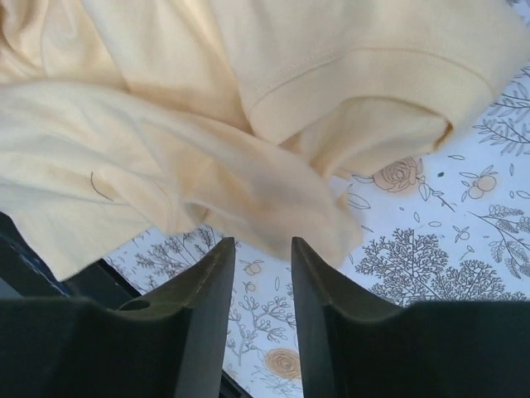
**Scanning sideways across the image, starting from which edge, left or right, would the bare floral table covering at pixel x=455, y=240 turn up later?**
left

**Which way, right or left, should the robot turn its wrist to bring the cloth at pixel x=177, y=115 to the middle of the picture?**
left

